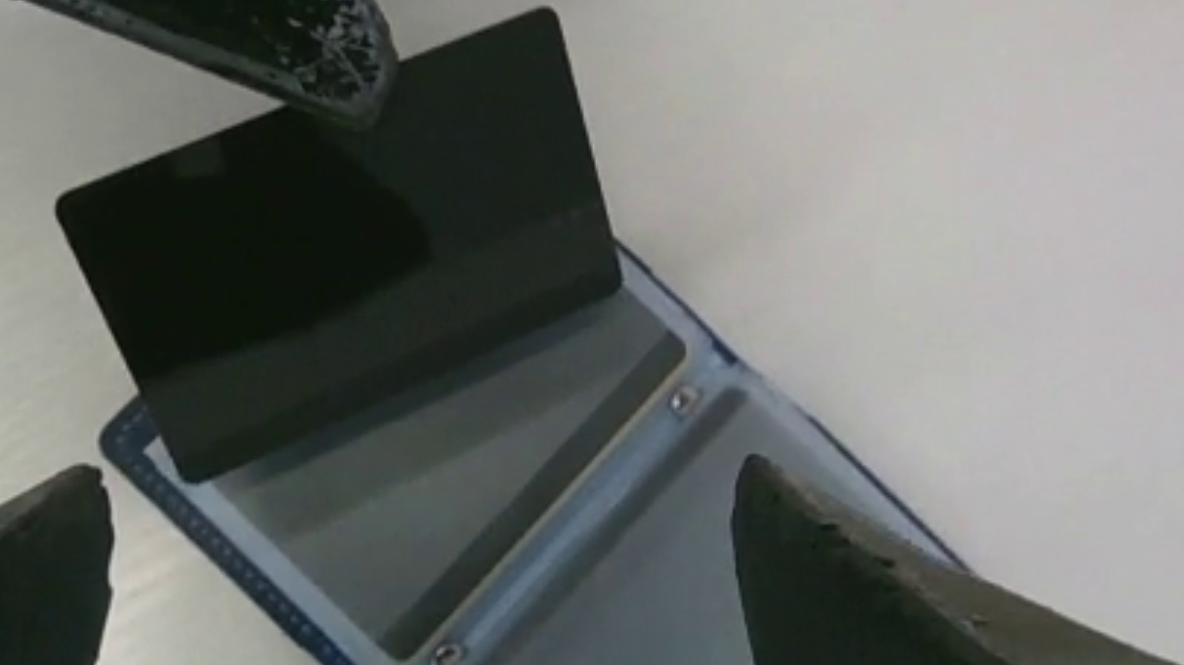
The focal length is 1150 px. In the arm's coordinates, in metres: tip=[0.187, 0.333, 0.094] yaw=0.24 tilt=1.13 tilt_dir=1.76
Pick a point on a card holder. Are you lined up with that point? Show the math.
Card holder: at (496, 549)
Spot straight below the gripper: (389, 540)
Error right in the picture ≈ 0.021 m
Error up in the picture ≈ -0.001 m
Picture right, in the arm's axes = (cos(yaw), sin(yaw)) = (cos(0.24), sin(0.24)) = (0.971, 0.238)
Picture up, in the arm's axes = (-sin(yaw), cos(yaw)) = (-0.238, 0.971)
Move = error right · picture right + error up · picture up = 0.021 · (0.971, 0.238) + (-0.001) · (-0.238, 0.971) = (0.021, 0.004) m
Goal = tip + move = (0.187, 0.333) + (0.021, 0.004) = (0.208, 0.337) m
Distance to move = √(0.021² + 0.004²) = 0.021 m
Lined up (within 0.02 m)? 0.021 ≥ 0.02, so no
